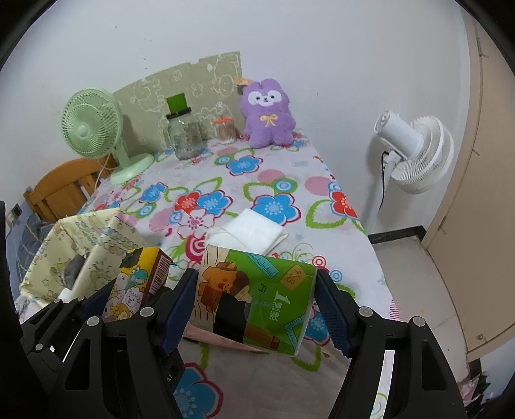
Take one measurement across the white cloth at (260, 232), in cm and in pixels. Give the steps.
Physical span ≈ 8.5 cm
Opposite edges: (222, 226), (286, 237)
Span in pixels = sqrt((286 - 222)^2 + (237 - 226)^2) = 65 px
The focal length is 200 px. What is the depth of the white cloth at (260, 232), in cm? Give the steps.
Depth = focal length * physical span / span in pixels = 200 * 8.5 / 65 = 26.2 cm
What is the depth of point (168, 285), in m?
0.232
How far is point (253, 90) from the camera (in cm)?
47.0
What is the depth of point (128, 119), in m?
0.533
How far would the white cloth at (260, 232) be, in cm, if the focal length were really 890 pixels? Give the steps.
Depth = focal length * physical span / span in pixels = 890 * 8.5 / 65 = 116.4 cm
